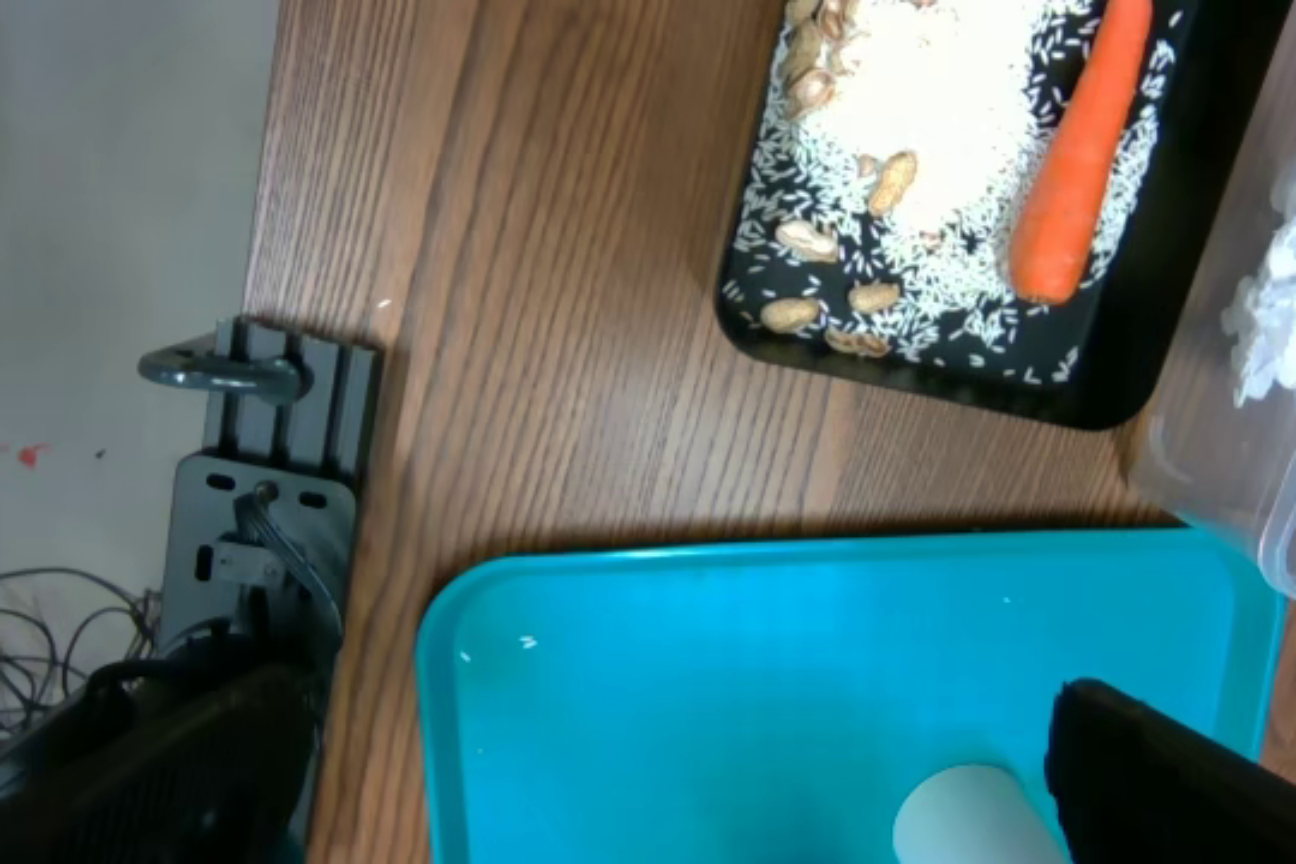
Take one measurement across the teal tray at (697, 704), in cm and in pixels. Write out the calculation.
Actual span ≈ 41.6 cm
Opposite edges: (423, 717), (1270, 685)
Span in the image = √((1270 − 423)² + (717 − 685)²) = 848 px
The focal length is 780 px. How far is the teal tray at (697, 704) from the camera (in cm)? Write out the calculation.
Distance from the camera = focal length × actual span / span in the image = 780 × 41.6 / 848 = 38.3 cm
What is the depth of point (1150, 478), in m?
0.36
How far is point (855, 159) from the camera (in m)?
0.32
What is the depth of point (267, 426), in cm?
30.7
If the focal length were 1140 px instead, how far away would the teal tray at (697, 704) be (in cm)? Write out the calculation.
Distance from the camera = focal length × actual span / span in the image = 1140 × 41.6 / 848 = 55.9 cm
